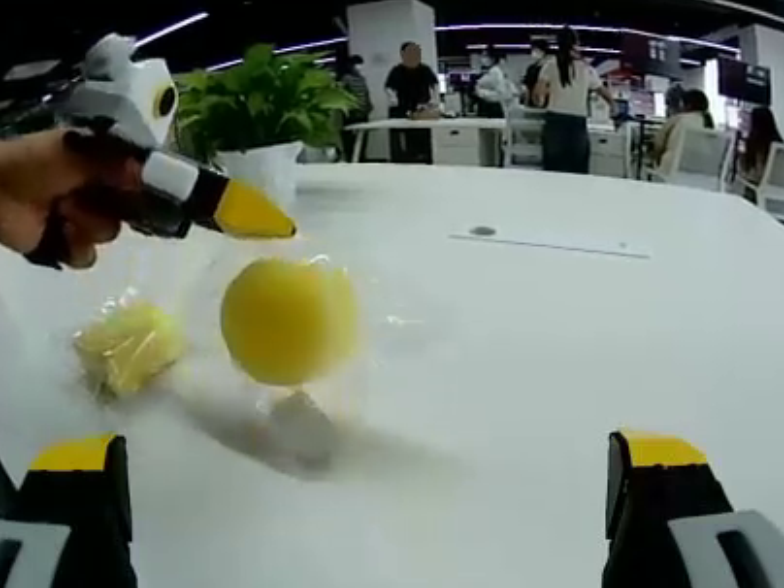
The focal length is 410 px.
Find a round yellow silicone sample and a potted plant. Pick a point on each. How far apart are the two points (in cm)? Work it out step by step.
Round yellow silicone sample: at (288, 321), depth ≈ 22.2 cm
Potted plant: at (259, 113), depth ≈ 68.7 cm
Gap in the image plane ≈ 33.5 cm
Depth gap = 68.7 − 22.2 = 46.5 cm
Straight-line distance = √(gap in the image plane² + depth gap²) = √(33.5² + 46.5²) = 57.3 cm
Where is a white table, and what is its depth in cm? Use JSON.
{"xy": [656, 326], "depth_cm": 30.9}
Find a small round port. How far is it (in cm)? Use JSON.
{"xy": [482, 231], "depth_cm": 59.6}
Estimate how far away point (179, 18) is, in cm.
429.8
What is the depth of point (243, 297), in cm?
22.9
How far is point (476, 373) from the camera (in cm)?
29.1
